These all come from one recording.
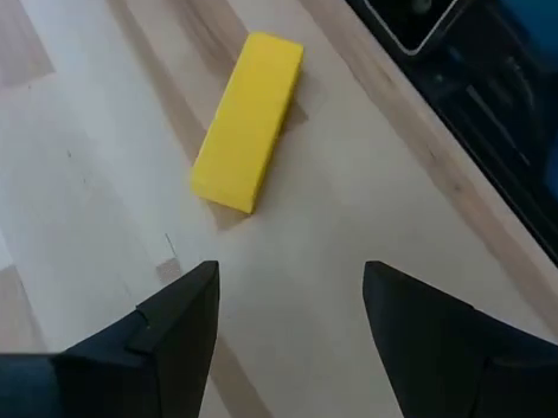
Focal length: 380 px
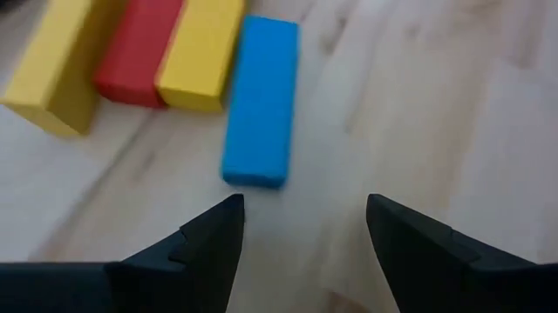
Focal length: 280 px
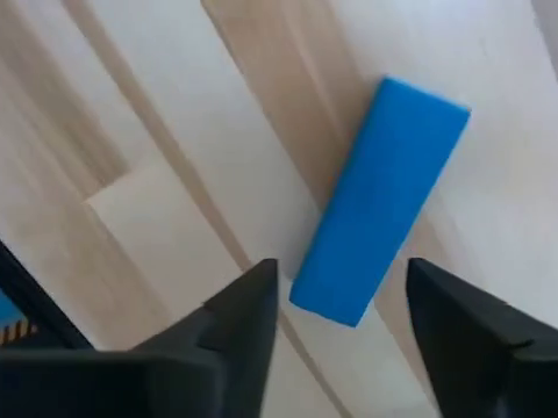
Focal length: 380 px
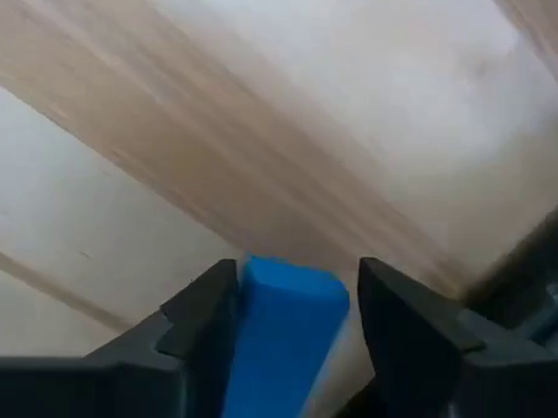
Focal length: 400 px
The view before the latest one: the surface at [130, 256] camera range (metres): 0.17
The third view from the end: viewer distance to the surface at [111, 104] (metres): 0.12
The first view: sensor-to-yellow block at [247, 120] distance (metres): 0.15
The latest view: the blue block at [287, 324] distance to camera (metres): 0.09
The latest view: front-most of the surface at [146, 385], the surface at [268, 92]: surface at [146, 385]
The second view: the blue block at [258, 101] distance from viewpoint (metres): 0.11
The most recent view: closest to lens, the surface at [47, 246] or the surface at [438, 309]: surface at [438, 309]
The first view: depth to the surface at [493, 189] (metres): 0.17
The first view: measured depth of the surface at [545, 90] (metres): 0.15
